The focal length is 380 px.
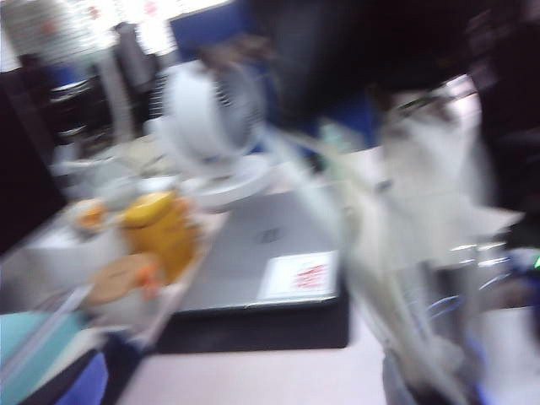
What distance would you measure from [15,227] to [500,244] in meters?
0.54

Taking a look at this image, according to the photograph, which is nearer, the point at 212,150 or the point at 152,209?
the point at 152,209

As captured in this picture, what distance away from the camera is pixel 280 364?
0.44m

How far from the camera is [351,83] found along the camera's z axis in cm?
10.9

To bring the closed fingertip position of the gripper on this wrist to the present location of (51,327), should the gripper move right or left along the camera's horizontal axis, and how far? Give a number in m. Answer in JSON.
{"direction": "left", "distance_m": 0.250}

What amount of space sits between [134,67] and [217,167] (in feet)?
8.47

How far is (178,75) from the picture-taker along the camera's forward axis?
28.91 inches

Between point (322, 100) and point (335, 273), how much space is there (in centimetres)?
43.7

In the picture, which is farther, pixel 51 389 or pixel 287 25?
pixel 287 25

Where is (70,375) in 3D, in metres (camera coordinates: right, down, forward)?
(-0.044, 0.037, 0.081)

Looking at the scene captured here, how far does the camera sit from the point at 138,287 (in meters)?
0.52

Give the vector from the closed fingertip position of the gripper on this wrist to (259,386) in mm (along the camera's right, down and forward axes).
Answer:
(-10, 161, 324)

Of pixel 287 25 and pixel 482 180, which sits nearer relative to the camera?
pixel 287 25

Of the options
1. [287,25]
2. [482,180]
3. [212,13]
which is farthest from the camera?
[212,13]

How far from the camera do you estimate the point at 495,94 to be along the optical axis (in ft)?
3.45

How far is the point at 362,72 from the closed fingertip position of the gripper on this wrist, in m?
0.09

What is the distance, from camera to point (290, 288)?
51.4cm

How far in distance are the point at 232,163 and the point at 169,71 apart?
0.731 ft

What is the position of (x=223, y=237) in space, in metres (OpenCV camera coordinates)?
(-0.095, 0.060, 0.677)

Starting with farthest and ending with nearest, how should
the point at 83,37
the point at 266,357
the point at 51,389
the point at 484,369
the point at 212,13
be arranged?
the point at 83,37, the point at 212,13, the point at 266,357, the point at 484,369, the point at 51,389

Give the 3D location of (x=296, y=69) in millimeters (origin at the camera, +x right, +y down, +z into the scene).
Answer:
(5, -37, 105)

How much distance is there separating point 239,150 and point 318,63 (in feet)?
2.29

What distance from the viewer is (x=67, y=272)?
0.60 meters

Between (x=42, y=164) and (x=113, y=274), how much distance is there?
0.587 ft

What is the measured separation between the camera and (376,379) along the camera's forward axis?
1.286 ft

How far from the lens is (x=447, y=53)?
132 mm

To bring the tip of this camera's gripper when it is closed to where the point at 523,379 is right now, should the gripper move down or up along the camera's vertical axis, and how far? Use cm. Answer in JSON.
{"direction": "down", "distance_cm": 12.3}
